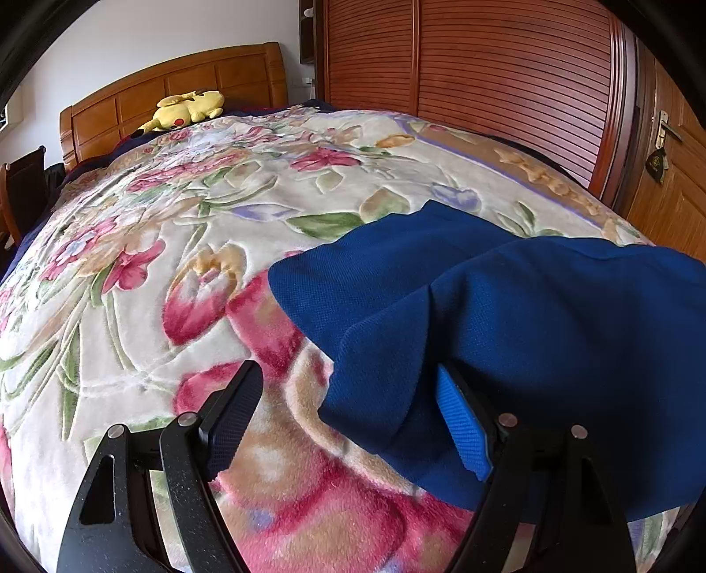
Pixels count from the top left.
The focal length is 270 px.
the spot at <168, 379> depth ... 0.162 metres
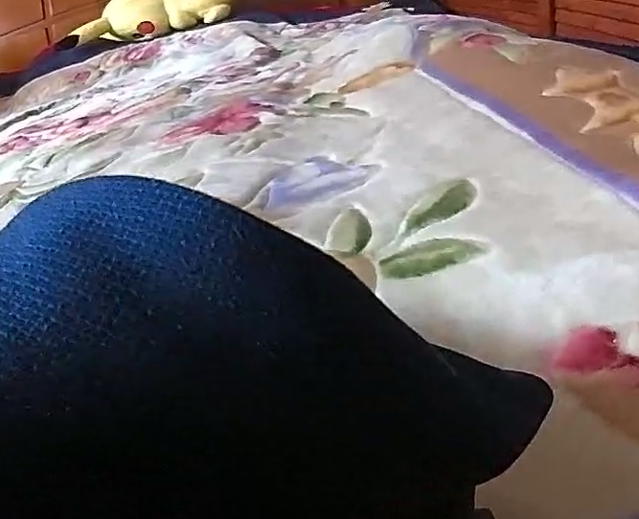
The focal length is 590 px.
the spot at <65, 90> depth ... 1.351 metres
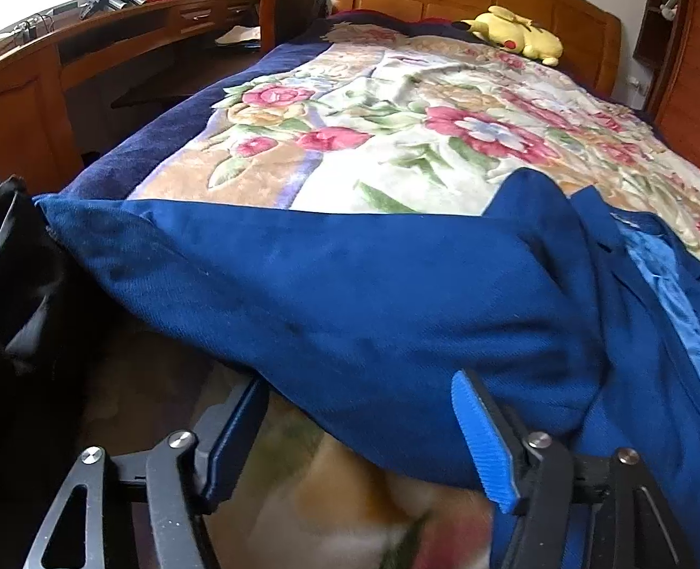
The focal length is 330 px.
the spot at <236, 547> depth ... 0.099 metres
